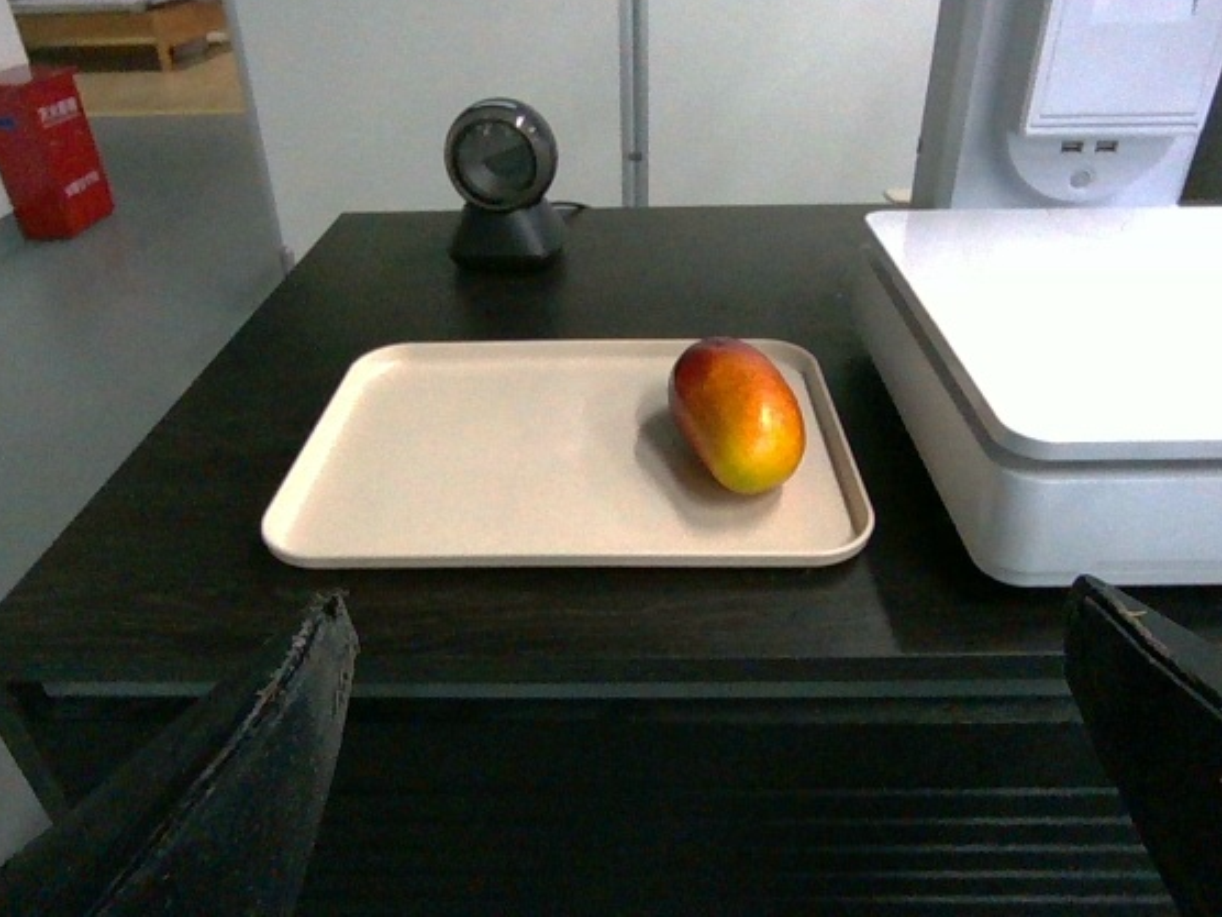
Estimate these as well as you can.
Input: Can you tell whether the mango is broader than 100 millimetres? True or false?
Output: False.
